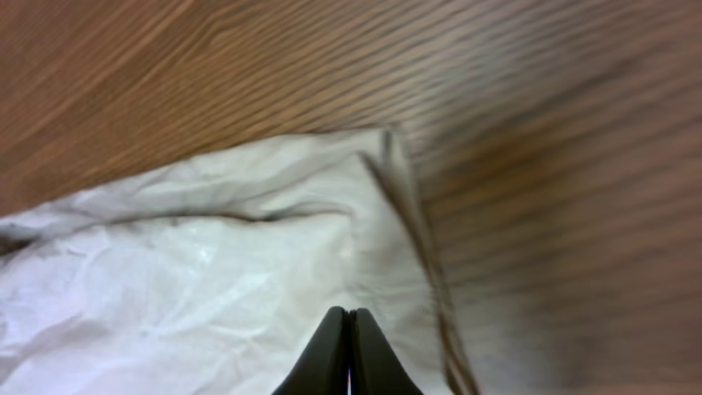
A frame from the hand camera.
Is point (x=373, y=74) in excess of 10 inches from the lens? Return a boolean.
false

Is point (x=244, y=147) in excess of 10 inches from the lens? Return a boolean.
false

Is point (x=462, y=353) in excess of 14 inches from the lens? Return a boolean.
false

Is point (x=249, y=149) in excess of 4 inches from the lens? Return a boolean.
true

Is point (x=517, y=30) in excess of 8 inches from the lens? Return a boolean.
false

